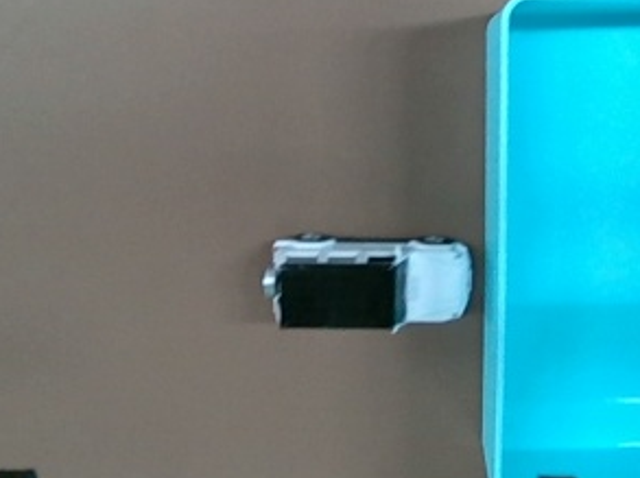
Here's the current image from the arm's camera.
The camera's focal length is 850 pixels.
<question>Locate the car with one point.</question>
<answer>(x=368, y=284)</answer>
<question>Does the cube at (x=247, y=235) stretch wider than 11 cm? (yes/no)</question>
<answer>not found</answer>
